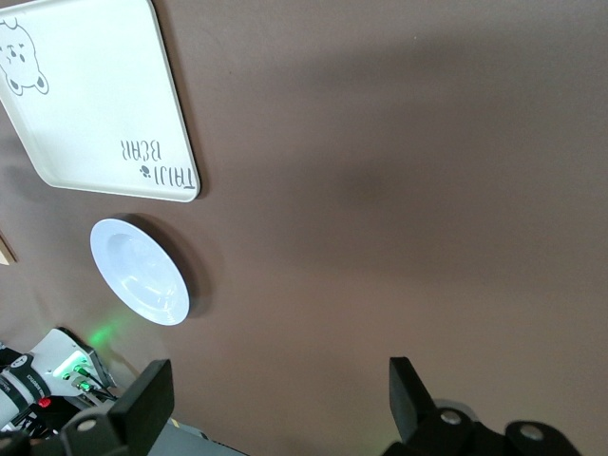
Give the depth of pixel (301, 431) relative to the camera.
70.9 cm.
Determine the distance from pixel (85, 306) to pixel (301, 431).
59.8 cm.
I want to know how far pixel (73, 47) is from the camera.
48.0 cm.
